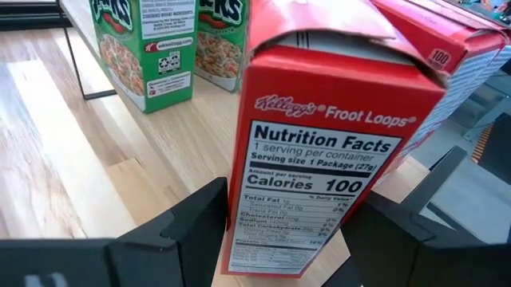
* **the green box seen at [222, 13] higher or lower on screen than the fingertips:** higher
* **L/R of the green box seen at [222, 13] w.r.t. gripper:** left
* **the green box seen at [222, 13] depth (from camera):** 8.0 inches
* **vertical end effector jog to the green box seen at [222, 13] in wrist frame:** up by 3.2 inches
